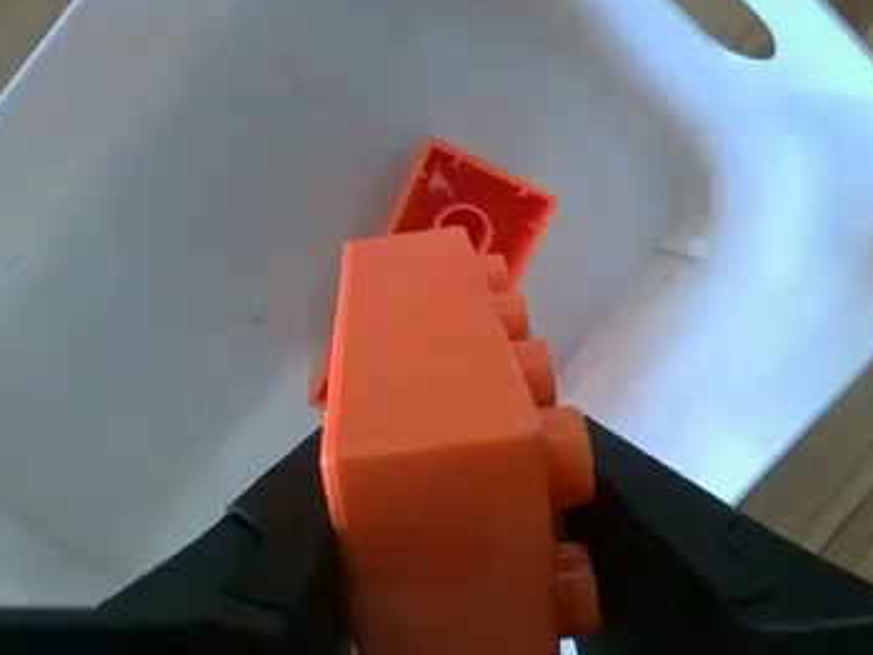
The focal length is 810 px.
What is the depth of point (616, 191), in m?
0.204
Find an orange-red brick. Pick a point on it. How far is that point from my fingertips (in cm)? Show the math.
Where the fingertips would meet: at (468, 454), depth ≈ 11.0 cm
Orange-red brick: at (449, 478), depth ≈ 7.4 cm
Ahead = object depth - fingertip depth = 7.4 - 11.0 = -3.6 cm
Right of the fingertips ≈ -0.5 cm
Down from the fingertips ≈ -0.4 cm
Distance = sqrt(ahead^2 + right^2 + down^2) = sqrt((-3.6)^2 + (-0.5)^2 + (-0.4)^2) = 3.7 cm
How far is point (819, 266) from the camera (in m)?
0.177
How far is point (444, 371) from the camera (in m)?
0.087
